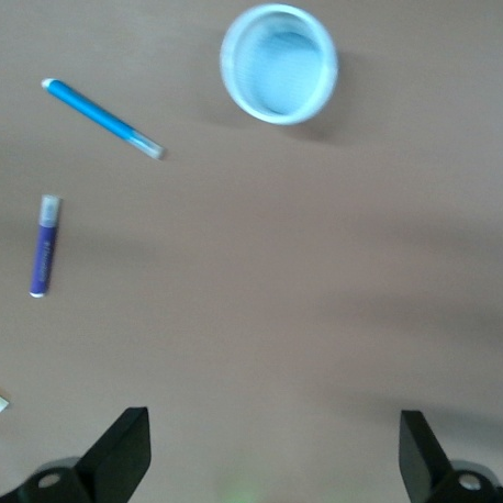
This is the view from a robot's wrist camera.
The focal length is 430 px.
How much reach is still needed along the approach axis to get level with the cup located at column 279, row 63?
approximately 28.3 centimetres

Distance between end-effector fingertips and the marker located at column 103, row 120?
approximately 40.8 centimetres

teleop check: sideways distance from claw to the cup located at column 279, row 63?
1.5 centimetres to the left

